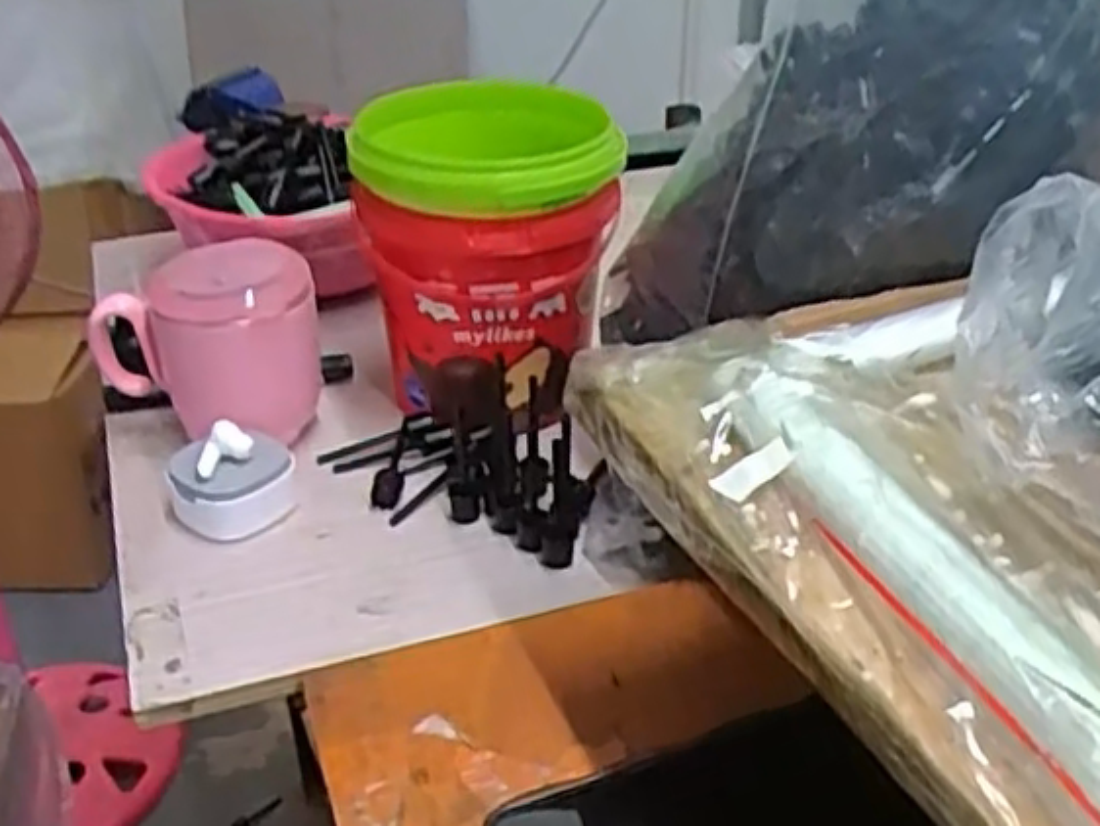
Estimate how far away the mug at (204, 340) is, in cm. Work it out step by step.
Edges: (88, 340), (319, 341)
Physical size: about 11.7 cm
Size in the image = sqrt((319 - 88)^2 + (341 - 340)^2) = 231 px
Focal length: about 1170 px
Depth = focal length * physical size / size in the image = 1170 * 11.7 / 231 = 59.3 cm
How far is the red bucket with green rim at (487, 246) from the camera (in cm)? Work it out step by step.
Edges: (510, 81), (512, 406)
Physical size: about 17.3 cm
Size in the image = sqrt((512 - 510)^2 + (406 - 81)^2) = 325 px
Depth = focal length * physical size / size in the image = 1170 * 17.3 / 325 = 62.3 cm
